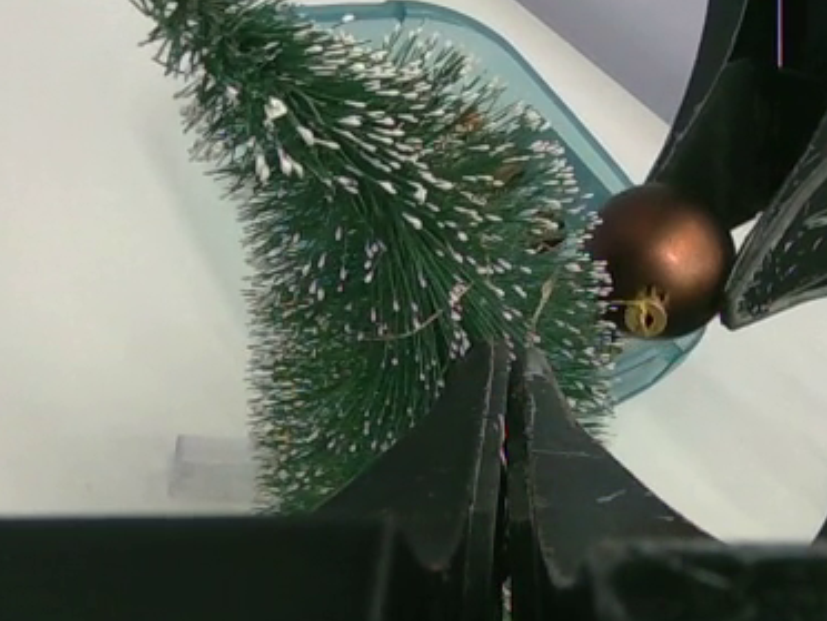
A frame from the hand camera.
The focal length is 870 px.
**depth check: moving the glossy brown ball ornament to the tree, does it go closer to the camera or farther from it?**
Closer

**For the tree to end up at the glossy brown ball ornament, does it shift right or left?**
Right

